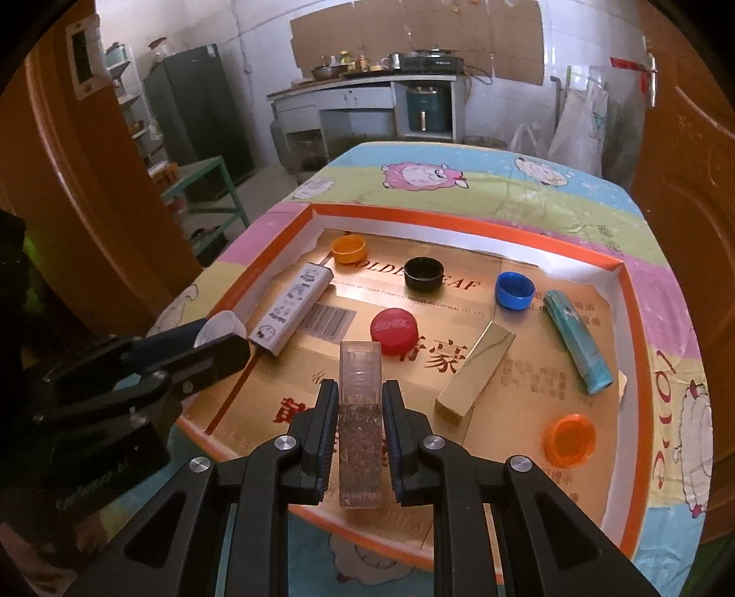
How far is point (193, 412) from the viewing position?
6.68 inches

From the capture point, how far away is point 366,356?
0.425 ft

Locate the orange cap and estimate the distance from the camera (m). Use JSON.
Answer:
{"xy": [570, 438], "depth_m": 0.112}

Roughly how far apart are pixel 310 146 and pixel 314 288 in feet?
6.373

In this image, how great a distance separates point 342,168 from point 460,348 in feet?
1.198

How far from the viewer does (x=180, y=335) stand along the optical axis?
131mm

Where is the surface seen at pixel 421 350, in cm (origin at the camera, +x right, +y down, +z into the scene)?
(3.6, 2.2, 17.2)

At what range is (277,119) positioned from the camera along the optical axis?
1619mm

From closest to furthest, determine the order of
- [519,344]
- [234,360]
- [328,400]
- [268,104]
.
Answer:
[328,400] < [234,360] < [519,344] < [268,104]

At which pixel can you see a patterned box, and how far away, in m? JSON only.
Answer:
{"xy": [290, 310], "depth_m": 0.196}

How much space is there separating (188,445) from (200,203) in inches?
102.39

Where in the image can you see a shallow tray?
[632,294]

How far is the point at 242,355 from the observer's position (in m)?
0.126

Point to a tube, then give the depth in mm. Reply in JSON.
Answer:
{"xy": [577, 342], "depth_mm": 140}

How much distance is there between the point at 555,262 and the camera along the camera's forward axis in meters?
0.192

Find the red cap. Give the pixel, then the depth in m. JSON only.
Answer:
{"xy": [394, 331], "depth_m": 0.169}

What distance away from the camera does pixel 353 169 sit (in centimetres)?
39.9

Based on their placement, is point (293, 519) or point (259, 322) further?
point (259, 322)

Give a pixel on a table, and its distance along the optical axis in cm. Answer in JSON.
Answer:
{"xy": [483, 183], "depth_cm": 31.9}

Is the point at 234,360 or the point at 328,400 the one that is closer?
the point at 328,400

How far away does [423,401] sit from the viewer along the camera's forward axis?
0.500 ft

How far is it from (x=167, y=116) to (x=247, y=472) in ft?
8.628

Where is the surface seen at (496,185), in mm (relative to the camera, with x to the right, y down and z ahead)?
(173, -166, 310)
